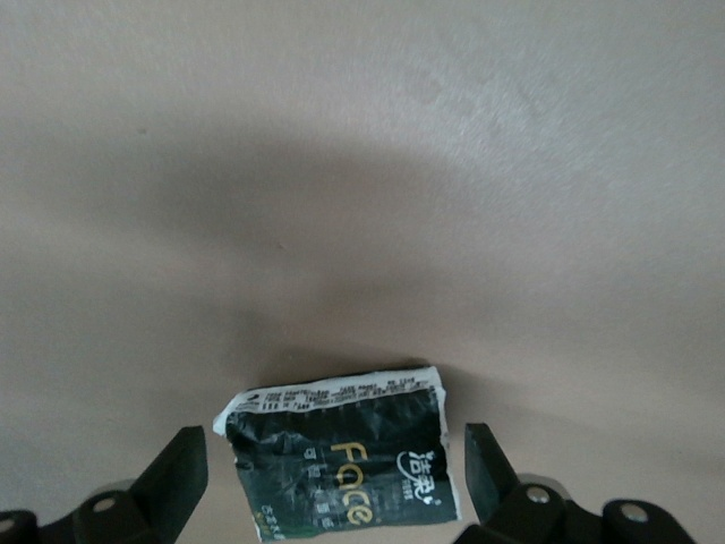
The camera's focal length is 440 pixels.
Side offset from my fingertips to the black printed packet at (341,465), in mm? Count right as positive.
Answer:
3
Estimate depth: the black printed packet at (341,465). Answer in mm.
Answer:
141
